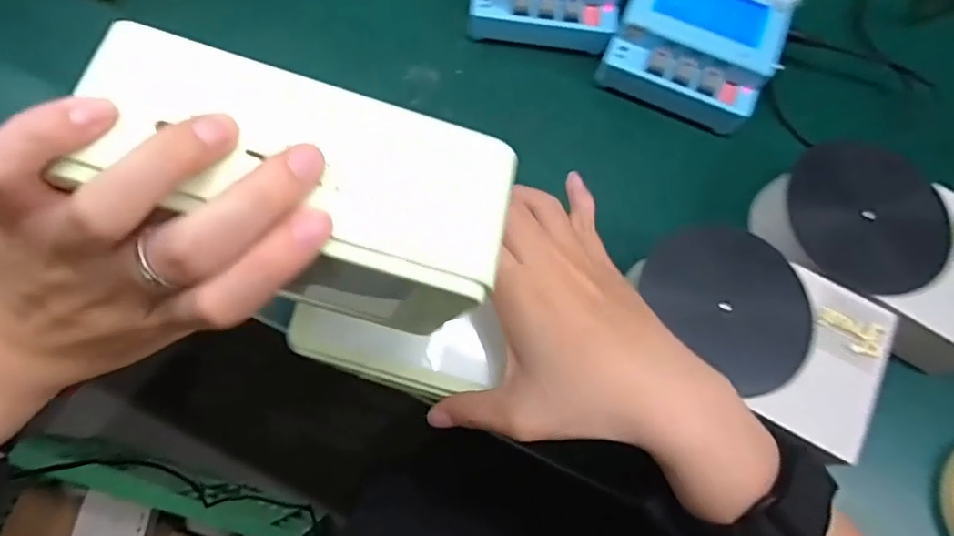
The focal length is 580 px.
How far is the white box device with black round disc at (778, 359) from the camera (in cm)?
33.9
